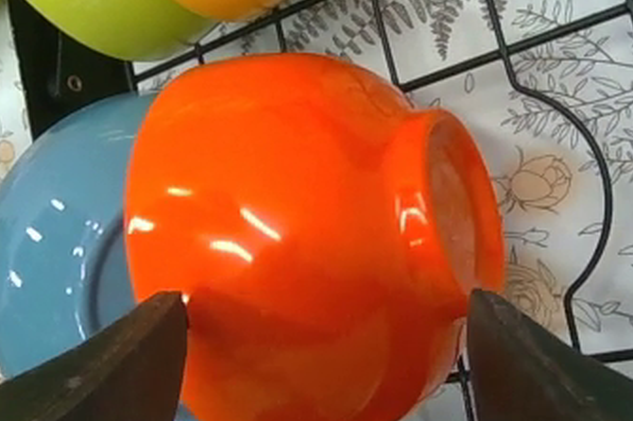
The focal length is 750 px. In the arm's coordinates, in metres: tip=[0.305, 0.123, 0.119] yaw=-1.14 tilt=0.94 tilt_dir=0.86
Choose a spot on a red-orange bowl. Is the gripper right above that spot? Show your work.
Red-orange bowl: at (293, 270)
Going straight down, the gripper lands at: (324, 307)
Gap right in the image ≈ -0.002 m
Gap up in the image ≈ 0.008 m
Image right, in the arm's axes = (cos(yaw), sin(yaw)) = (cos(-1.14), sin(-1.14)) = (0.418, -0.909)
Image up, in the arm's axes = (-sin(yaw), cos(yaw)) = (0.909, 0.418)
Move = gap right * image right + gap up * image up = -0.002 * (0.418, -0.909) + 0.008 * (0.909, 0.418) = (0.006, 0.005) m
Target = tip + move = (0.305, 0.123) + (0.006, 0.005) = (0.311, 0.128) m
Distance to move = sqrt(0.006^2 + 0.005^2) = 0.008 m
Lined up (within 0.02 m)? 0.008 < 0.02, so yes
